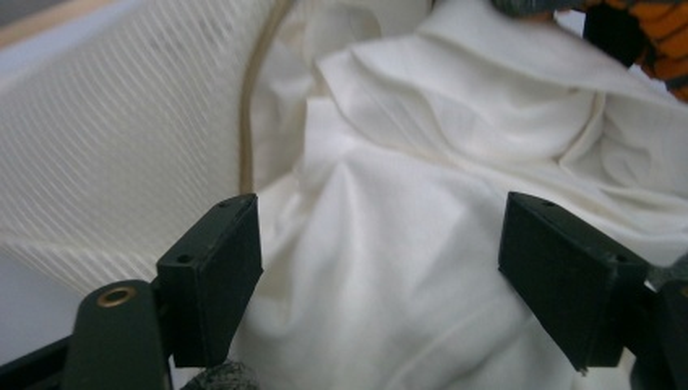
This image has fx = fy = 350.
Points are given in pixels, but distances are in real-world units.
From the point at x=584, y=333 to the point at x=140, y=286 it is 85 millimeters.
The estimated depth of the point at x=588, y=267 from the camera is 69 millimeters.
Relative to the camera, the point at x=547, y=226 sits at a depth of 79 millimeters.
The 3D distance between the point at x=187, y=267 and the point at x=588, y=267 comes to 77 millimeters.
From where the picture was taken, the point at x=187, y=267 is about 65 millimeters away.
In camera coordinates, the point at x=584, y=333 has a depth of 68 millimeters.
